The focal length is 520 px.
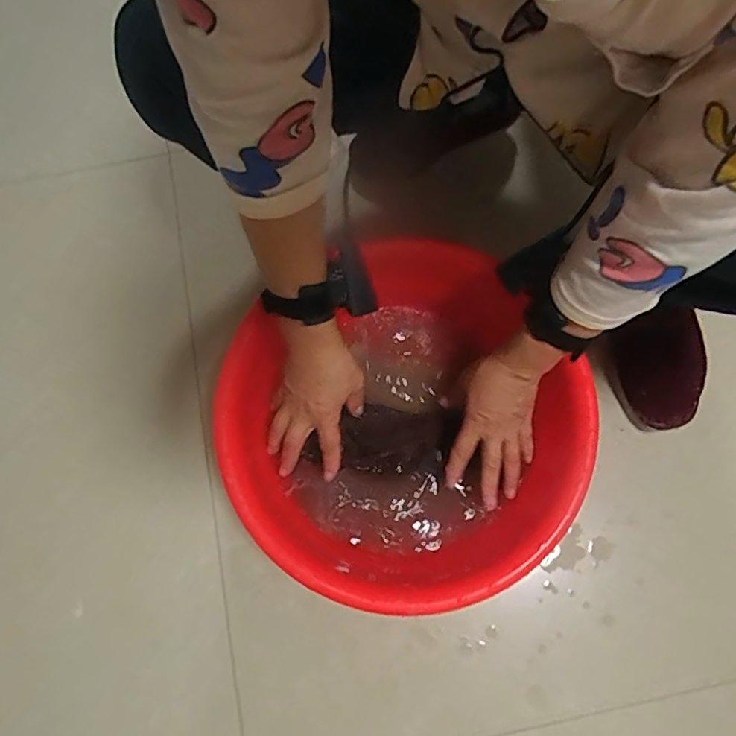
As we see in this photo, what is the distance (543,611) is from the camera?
22.78 inches

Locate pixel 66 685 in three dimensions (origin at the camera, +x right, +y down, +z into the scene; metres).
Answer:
(-0.347, 0.365, 0.597)

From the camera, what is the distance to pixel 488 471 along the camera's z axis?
532 millimetres

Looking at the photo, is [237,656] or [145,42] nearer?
[145,42]

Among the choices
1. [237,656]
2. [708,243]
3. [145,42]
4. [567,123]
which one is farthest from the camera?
[237,656]

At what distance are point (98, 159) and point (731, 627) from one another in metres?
1.17

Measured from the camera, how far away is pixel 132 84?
0.45 metres

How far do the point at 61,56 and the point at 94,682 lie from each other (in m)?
0.95

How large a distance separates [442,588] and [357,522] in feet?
0.40

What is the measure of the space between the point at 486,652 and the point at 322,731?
19.3 cm

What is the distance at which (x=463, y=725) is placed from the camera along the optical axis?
55.7cm

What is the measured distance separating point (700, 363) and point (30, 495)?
82.3cm

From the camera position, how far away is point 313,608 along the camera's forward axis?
589 mm

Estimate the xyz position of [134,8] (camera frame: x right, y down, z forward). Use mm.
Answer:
(-192, -295, 427)

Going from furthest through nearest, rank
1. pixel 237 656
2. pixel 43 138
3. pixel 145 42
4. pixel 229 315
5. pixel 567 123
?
1. pixel 43 138
2. pixel 229 315
3. pixel 237 656
4. pixel 145 42
5. pixel 567 123

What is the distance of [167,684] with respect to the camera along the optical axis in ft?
1.91

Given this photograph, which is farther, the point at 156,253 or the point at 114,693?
the point at 156,253

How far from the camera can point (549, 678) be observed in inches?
22.19

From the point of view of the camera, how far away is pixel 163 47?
0.45 meters

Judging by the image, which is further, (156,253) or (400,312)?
(156,253)

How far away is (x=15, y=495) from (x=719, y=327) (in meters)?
0.91

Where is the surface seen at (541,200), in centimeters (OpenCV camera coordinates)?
(23.3, -22.5, 69.8)

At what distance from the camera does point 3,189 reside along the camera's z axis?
769 millimetres
